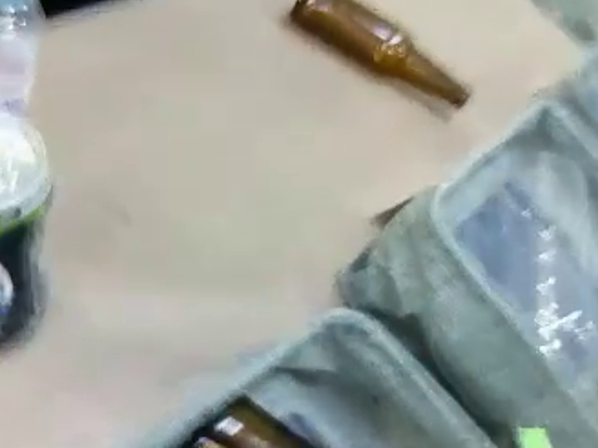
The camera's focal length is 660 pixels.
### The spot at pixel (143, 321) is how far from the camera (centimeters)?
It's roughly 40.3 centimeters from the lens.

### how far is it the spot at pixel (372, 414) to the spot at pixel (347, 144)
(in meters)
Around 0.258 meters, point to point.

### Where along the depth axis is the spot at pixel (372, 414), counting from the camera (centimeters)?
Close to 40.0 centimeters.

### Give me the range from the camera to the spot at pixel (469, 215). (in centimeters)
57.7 centimeters.

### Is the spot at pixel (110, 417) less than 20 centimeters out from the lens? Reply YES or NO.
NO

